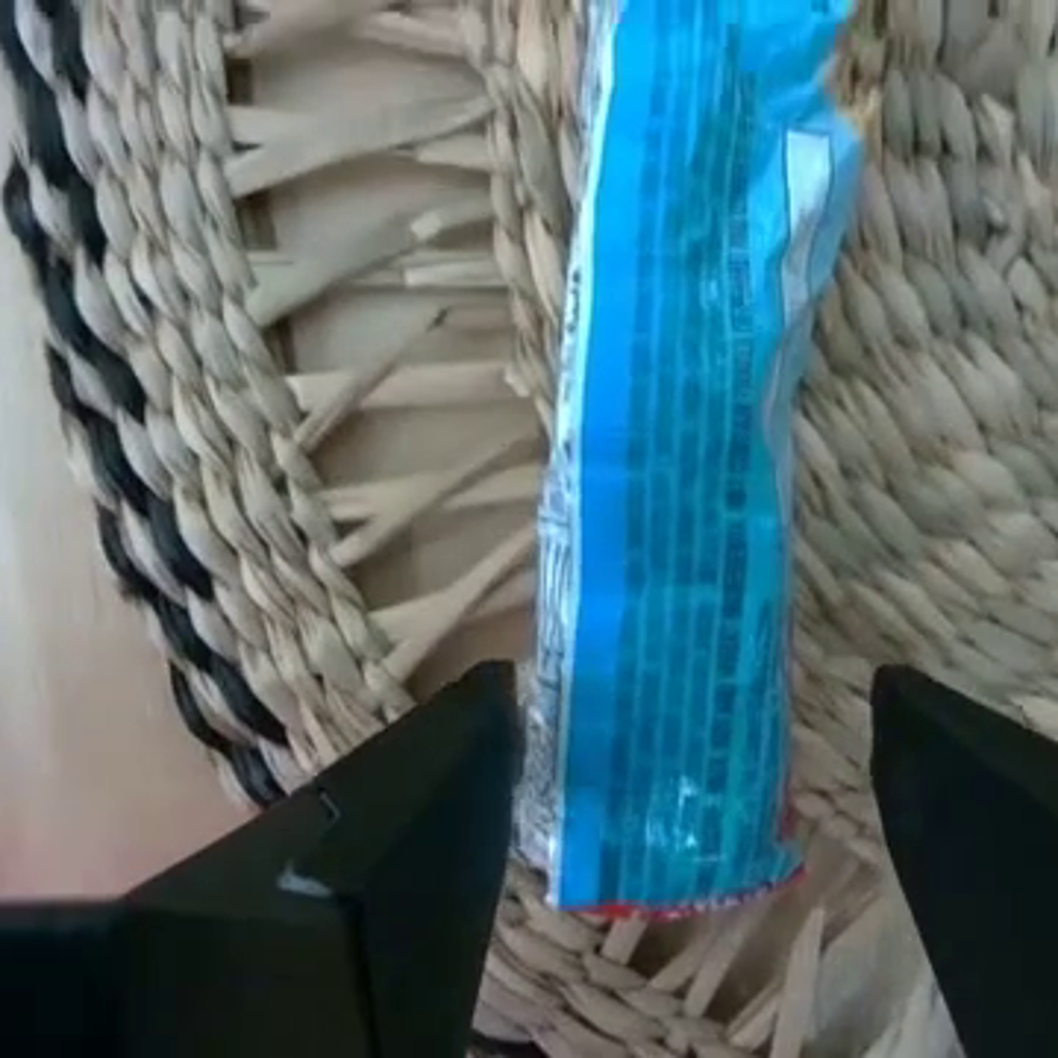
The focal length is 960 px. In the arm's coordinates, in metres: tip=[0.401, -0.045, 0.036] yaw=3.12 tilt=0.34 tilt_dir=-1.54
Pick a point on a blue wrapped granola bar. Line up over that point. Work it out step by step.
Blue wrapped granola bar: pixel (671, 504)
Spot straight below the gripper: (695, 703)
Gap right in the image ~ -0.002 m
Gap up in the image ~ 0.023 m
Image right, in the arm's axes = (cos(yaw), sin(yaw)) = (cos(3.12), sin(3.12)) = (-1.000, 0.022)
Image up, in the arm's axes = (-sin(yaw), cos(yaw)) = (-0.022, -1.000)
Move = gap right * image right + gap up * image up = -0.002 * (-1.000, 0.022) + 0.023 * (-0.022, -1.000) = (0.001, -0.023) m
Goal = tip + move = (0.401, -0.045) + (0.001, -0.023) = (0.402, -0.068) m
Distance to move = sqrt(0.001**2 + (-0.023)**2) = 0.023 m
Already lined up (within 0.02 m)? 0.023 >= 0.02, so no
